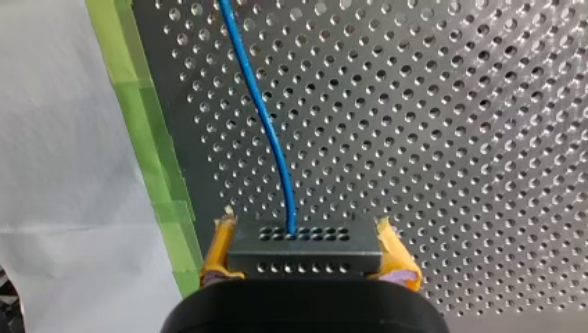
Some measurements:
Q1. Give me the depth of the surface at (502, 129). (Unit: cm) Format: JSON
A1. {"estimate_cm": 35.8}

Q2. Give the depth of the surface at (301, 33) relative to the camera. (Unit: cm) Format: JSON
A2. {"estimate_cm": 34.4}

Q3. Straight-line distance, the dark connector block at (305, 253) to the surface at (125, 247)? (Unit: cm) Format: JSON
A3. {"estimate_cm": 42.4}

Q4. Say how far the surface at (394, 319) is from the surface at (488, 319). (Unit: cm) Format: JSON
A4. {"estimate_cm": 44.3}

